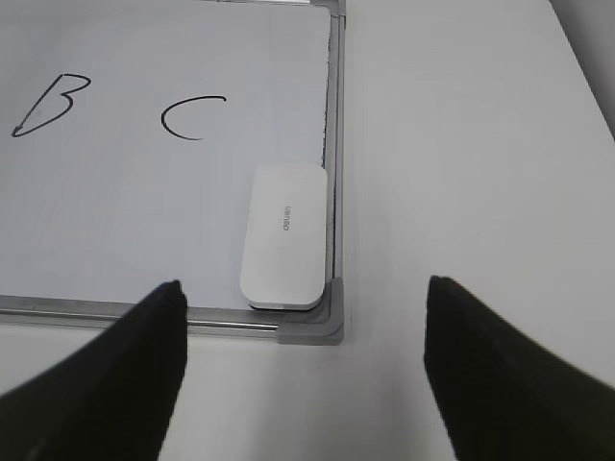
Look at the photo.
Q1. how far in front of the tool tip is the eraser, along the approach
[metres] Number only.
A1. 0.22

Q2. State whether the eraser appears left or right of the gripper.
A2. left

